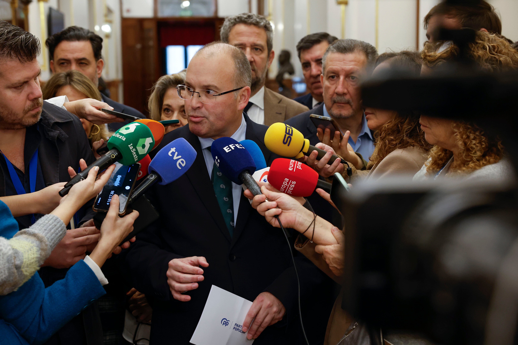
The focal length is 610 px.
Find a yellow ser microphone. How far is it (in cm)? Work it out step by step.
Location: (293, 144)
Edges: (266, 132), (351, 169)
Apparent size = sqrt((351 - 266)^2 + (169 - 132)^2) = 93 px
Actual size: about 21.5 cm
Depth = focal length * actual size / apparent size = 610 * 21.5 / 93 = 141.0 cm
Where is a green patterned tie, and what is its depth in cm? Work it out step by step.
Location: (224, 196)
Edges: (215, 163), (231, 237)
Apparent size = sqrt((231 - 215)^2 + (237 - 163)^2) = 76 px
Actual size: about 18.2 cm
Depth = focal length * actual size / apparent size = 610 * 18.2 / 76 = 146.1 cm
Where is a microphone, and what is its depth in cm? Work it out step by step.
Location: (160, 175)
Edges: (100, 227), (188, 142)
Apparent size = sqrt((188 - 100)^2 + (227 - 142)^2) = 122 px
Actual size: about 26.9 cm
Depth = focal length * actual size / apparent size = 610 * 26.9 / 122 = 134.5 cm
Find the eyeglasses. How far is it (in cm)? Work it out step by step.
Location: (201, 93)
Edges: (178, 93), (244, 87)
Apparent size = sqrt((244 - 178)^2 + (93 - 87)^2) = 66 px
Actual size: about 16.4 cm
Depth = focal length * actual size / apparent size = 610 * 16.4 / 66 = 151.6 cm
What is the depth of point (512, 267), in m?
0.736
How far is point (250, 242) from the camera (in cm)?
144.3
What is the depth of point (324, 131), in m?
1.739
